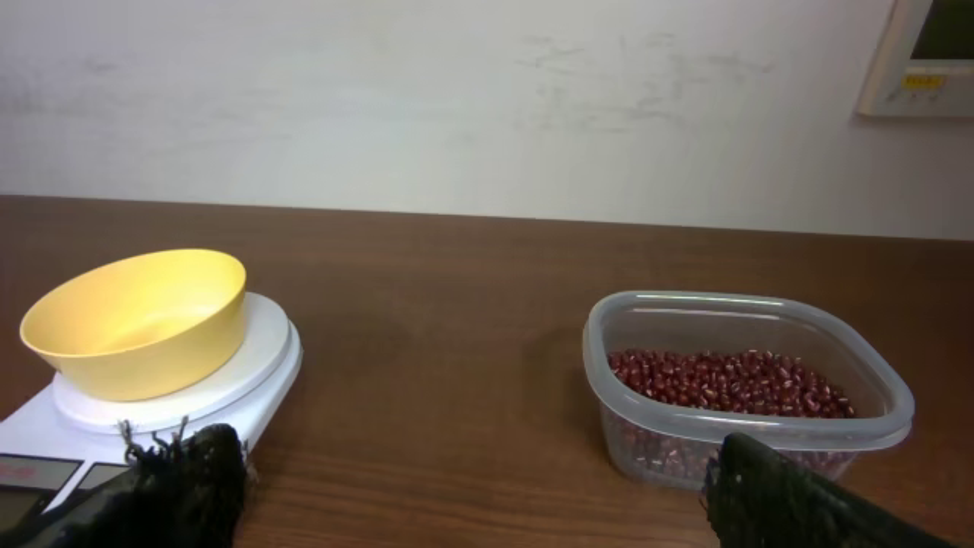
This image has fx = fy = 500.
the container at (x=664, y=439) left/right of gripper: right
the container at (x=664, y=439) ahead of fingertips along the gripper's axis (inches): 4.9
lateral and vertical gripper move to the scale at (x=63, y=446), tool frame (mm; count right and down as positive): [-240, 135]
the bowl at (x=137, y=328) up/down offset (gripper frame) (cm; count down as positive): 10.6
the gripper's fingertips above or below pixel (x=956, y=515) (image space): above
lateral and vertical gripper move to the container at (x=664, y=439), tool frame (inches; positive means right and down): [3.7, 4.4]
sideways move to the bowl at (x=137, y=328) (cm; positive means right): -24.3
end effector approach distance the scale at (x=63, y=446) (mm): 139
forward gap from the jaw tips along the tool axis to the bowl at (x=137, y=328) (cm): 22.2
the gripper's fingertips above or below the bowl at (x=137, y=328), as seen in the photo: below
